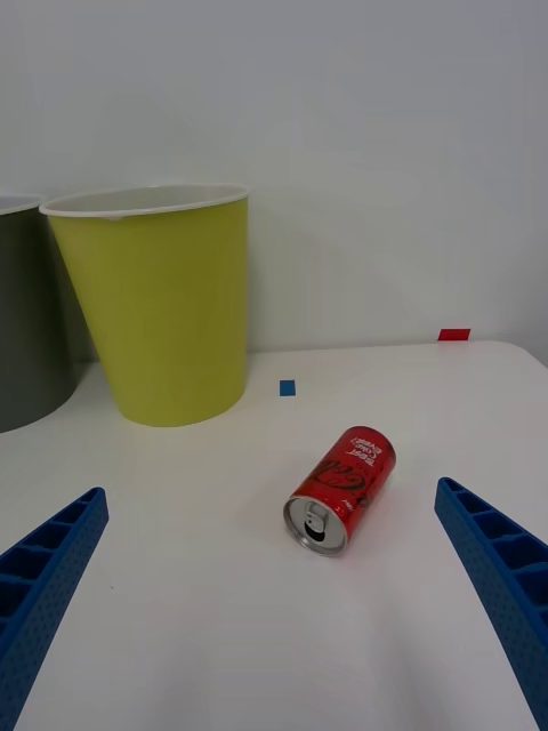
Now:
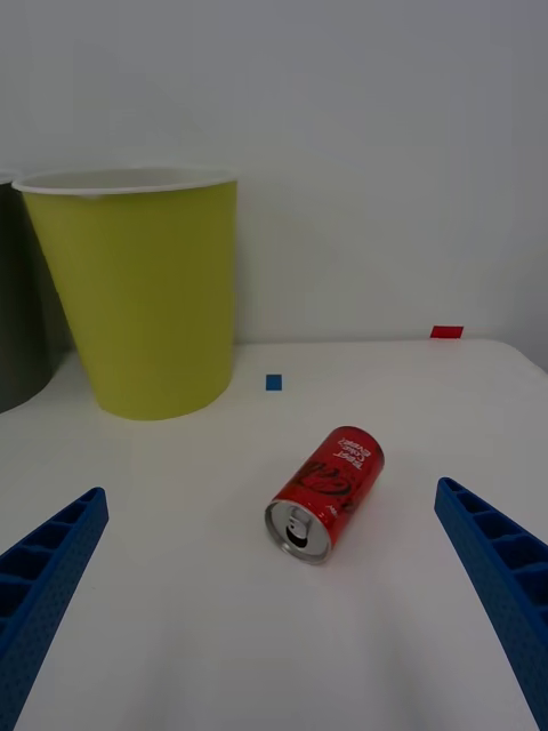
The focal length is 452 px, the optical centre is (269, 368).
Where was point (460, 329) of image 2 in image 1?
[467, 331]
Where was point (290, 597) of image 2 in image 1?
[310, 588]
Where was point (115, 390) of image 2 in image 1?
[137, 398]
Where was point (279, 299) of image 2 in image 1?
[289, 308]
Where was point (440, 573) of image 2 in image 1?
[452, 563]
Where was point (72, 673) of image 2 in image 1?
[110, 659]
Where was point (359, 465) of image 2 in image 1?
[371, 462]
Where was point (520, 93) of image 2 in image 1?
[515, 103]
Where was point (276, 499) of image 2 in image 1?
[294, 496]
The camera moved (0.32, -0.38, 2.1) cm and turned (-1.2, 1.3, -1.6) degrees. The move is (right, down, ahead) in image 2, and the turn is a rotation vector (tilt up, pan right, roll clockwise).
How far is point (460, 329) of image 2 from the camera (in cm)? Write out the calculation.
Same point in image 1: (467, 331)
Lens distortion: small
Without the rotation = (467, 331) rotated by (1.2, -1.3, 1.6) degrees = (456, 327)
Parallax in x = 456 - 460 = -4 px, too small to triangulate
Estimated depth ~ 62.9 cm
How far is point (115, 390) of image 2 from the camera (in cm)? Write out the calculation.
Same point in image 1: (137, 398)
Lens distortion: small
Without the rotation = (137, 398) rotated by (1.2, -1.3, 1.6) degrees = (125, 385)
Parallax in x = 125 - 115 = 10 px
Pixels from centre = 125 - 269 = -144 px
Depth = (focal length * move right - pixels from centre * move ahead) / parallax = (452 * 0.32 - (-144) * 2.1) / 10 = (144.64 - (-302.4)) / 10 = 447.04 / 10 = 44.7 cm
